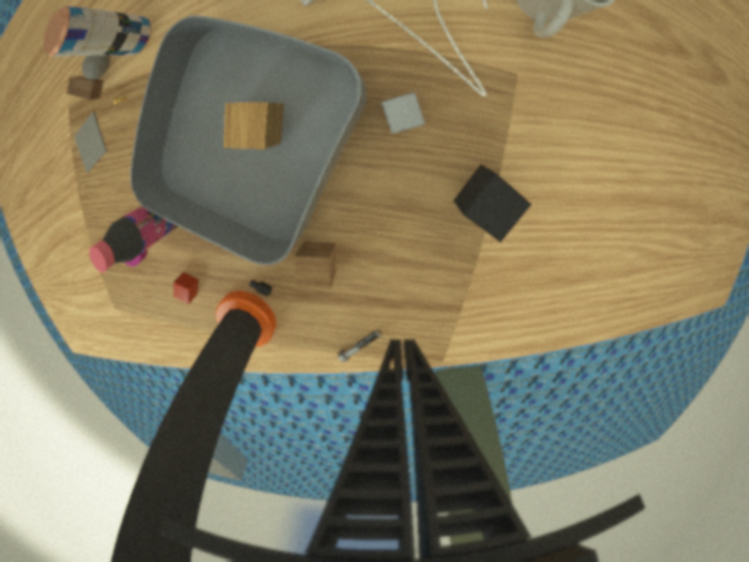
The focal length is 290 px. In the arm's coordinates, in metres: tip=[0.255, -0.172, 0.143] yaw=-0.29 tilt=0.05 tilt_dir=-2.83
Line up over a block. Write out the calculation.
Block: pixel (315, 265)
Spot straight below the gripper: (396, 202)
Offset right in the picture ≈ -0.083 m
Offset up in the picture ≈ -0.055 m
Picture right, in the arm's axes = (cos(yaw), sin(yaw)) = (cos(-0.29), sin(-0.29)) = (0.958, -0.286)
Picture up, in the arm's axes = (-sin(yaw), cos(yaw)) = (0.286, 0.958)
Move = offset right × picture right + offset up × picture up = -0.083 × (0.958, -0.286) + (-0.055) × (0.286, 0.958) = (-0.095, -0.029) m
Goal = tip + move = (0.255, -0.172) + (-0.095, -0.029) = (0.160, -0.201) m
Length of the move = √((-0.095)² + (-0.029)²) = 0.099 m
Lined up before moving (within 0.02 m)? 0.099 ≥ 0.02, so no
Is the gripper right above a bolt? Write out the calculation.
Bolt: pixel (357, 346)
Spot straight below the gripper: (396, 202)
Offset right in the picture ≈ -0.048 m
Offset up in the picture ≈ -0.193 m
Picture right, in the arm's axes = (cos(yaw), sin(yaw)) = (cos(-0.29), sin(-0.29)) = (0.958, -0.286)
Picture up, in the arm's axes = (-sin(yaw), cos(yaw)) = (0.286, 0.958)
Move = offset right × picture right + offset up × picture up = -0.048 × (0.958, -0.286) + (-0.193) × (0.286, 0.958) = (-0.101, -0.171) m
Goal = tip + move = (0.255, -0.172) + (-0.101, -0.171) = (0.154, -0.343) m
Length of the move = √((-0.101)² + (-0.171)²) = 0.199 m
Lined up (within 0.02 m)? 0.199 ≥ 0.02, so no
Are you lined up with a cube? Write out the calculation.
Cube: pixel (492, 202)
Spot straight below the gripper: (396, 202)
Offset right in the picture ≈ 0.086 m
Offset up in the picture ≈ 0.018 m
Picture right, in the arm's axes = (cos(yaw), sin(yaw)) = (cos(-0.29), sin(-0.29)) = (0.958, -0.286)
Picture up, in the arm's axes = (-sin(yaw), cos(yaw)) = (0.286, 0.958)
Move = offset right × picture right + offset up × picture up = 0.086 × (0.958, -0.286) + 0.018 × (0.286, 0.958) = (0.088, -0.007) m
Goal = tip + move = (0.255, -0.172) + (0.088, -0.007) = (0.343, -0.179) m
Length of the move = √(0.088² + (-0.007)²) = 0.088 m
Lined up (within 0.02 m)? 0.088 ≥ 0.02, so no
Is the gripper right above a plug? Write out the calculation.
Plug: pixel (261, 287)
Spot straight below the gripper: (396, 202)
Offset right in the picture ≈ -0.166 m
Offset up in the picture ≈ -0.101 m
Picture right, in the arm's axes = (cos(yaw), sin(yaw)) = (cos(-0.29), sin(-0.29)) = (0.958, -0.286)
Picture up, in the arm's axes = (-sin(yaw), cos(yaw)) = (0.286, 0.958)
Move = offset right × picture right + offset up × picture up = -0.166 × (0.958, -0.286) + (-0.101) × (0.286, 0.958) = (-0.188, -0.049) m
Goal = tip + move = (0.255, -0.172) + (-0.188, -0.049) = (0.067, -0.221) m
Length of the move = √((-0.188)² + (-0.049)²) = 0.194 m
Lined up (within 0.02 m)? 0.194 ≥ 0.02, so no
